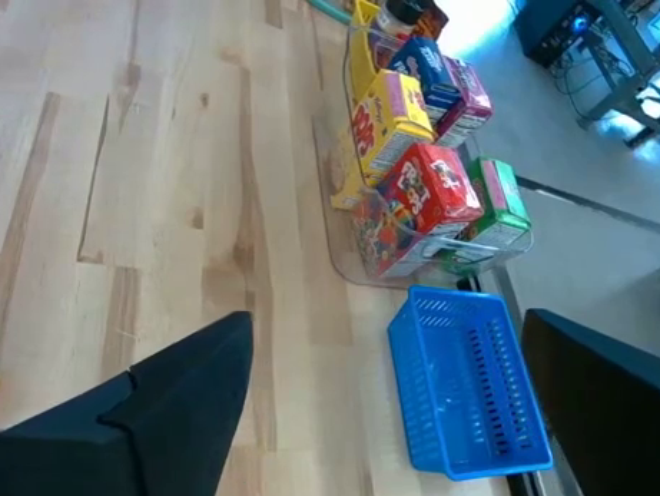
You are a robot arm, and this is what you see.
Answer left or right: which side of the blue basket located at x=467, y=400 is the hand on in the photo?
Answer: left
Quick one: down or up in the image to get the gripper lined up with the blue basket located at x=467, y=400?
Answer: down
